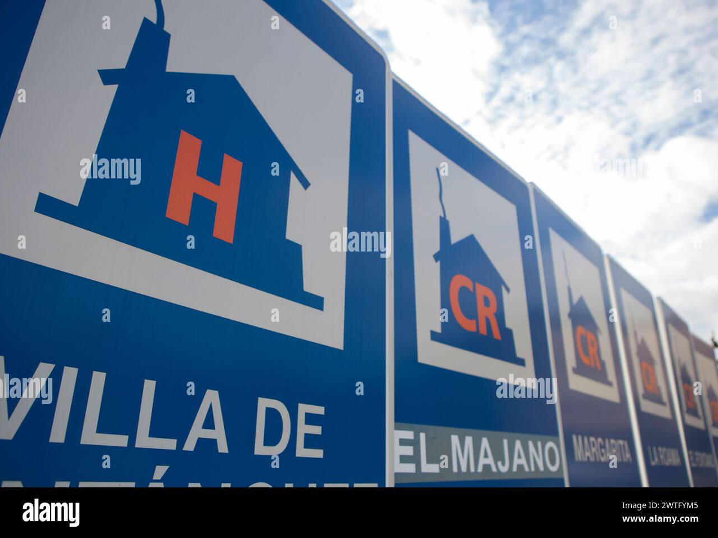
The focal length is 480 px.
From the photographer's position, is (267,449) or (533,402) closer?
(267,449)

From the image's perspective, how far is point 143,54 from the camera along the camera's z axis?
1.58 metres

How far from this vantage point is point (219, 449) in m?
1.46

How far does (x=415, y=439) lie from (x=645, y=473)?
3.02 metres

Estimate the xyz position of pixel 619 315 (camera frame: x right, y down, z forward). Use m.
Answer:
(2.50, 0.45, 4.59)

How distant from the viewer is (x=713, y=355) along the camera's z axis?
7.39 m

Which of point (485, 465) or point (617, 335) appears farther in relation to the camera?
point (617, 335)

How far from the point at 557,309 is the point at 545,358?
52 cm

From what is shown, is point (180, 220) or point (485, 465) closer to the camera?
point (180, 220)

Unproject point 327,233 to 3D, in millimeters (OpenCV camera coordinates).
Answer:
(-135, -153, 2049)

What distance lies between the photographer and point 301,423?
5.54 feet

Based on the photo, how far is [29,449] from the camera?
3.68 feet

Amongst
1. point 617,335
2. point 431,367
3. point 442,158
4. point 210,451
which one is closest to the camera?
point 210,451

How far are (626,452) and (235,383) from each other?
3.63 metres

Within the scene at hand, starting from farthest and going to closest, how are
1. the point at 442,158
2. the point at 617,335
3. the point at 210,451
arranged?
the point at 617,335, the point at 442,158, the point at 210,451

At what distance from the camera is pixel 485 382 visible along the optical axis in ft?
8.61

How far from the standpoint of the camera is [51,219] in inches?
49.5

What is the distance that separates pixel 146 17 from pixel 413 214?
145 cm

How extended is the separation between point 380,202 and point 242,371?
3.66 feet

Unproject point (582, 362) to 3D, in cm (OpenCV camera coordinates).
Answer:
(174, 73, 373)

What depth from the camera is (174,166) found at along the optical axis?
1.57 m

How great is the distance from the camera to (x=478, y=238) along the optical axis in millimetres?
2951

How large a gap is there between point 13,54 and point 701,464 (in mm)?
6775
